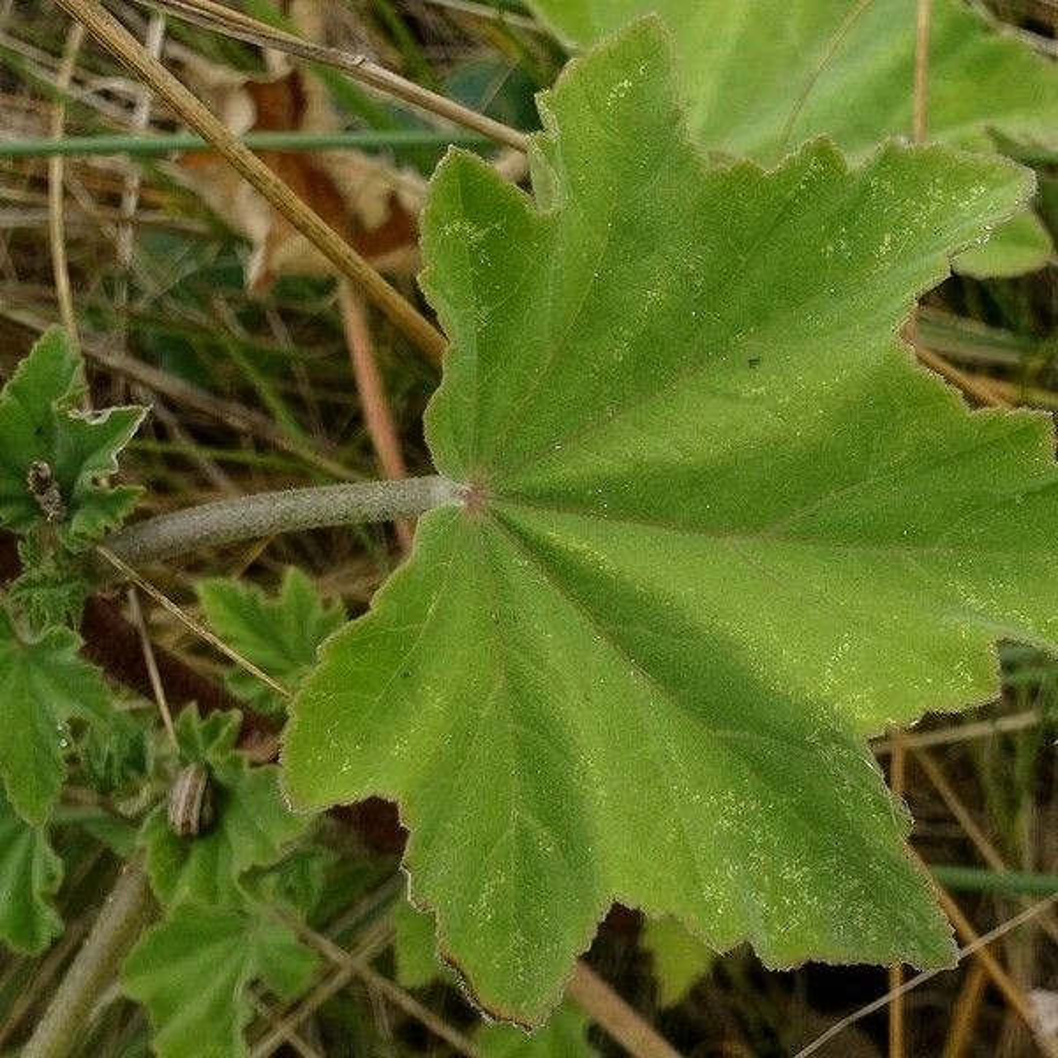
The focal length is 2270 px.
What's the camera's distance to the snail shell in cm? Return JSON.
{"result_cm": 28.2}

Say how far the green plant stem located at [275, 515] is from the snail shell located at [191, 801]. Give it in cm. Return JSON.
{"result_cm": 4.4}

Q: distance between the malva leaf located at [685, 543] and the small green leaf located at [231, 826] in cm? Return JSON.
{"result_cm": 7.1}

